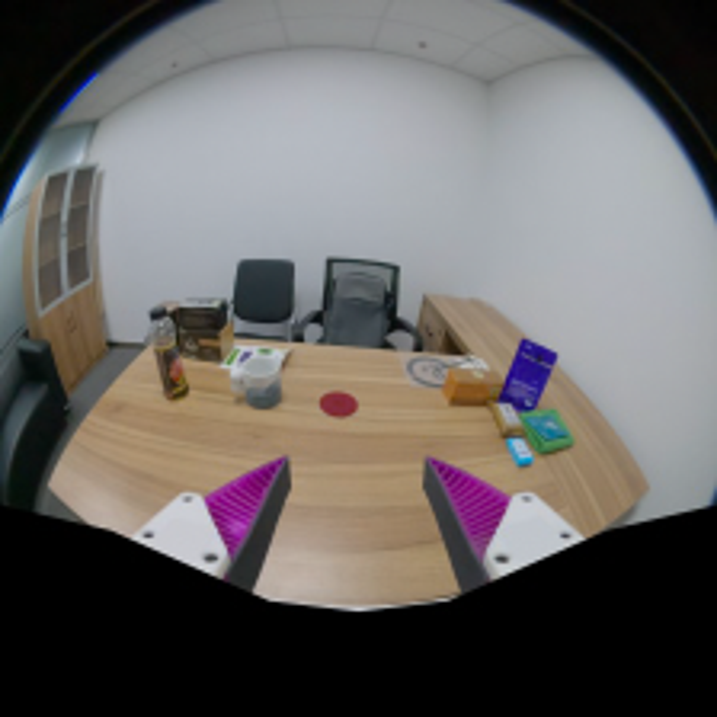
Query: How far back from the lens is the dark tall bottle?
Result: About 0.518 metres from the camera.
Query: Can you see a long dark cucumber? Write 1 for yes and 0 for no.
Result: 0
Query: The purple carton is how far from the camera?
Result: Close to 0.678 metres.
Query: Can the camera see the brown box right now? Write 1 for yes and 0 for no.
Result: 1
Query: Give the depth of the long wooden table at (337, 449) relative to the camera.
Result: 0.534 metres.
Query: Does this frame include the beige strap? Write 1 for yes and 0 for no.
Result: 0
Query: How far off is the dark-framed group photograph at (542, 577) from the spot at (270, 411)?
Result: I don't see any dark-framed group photograph in this image.
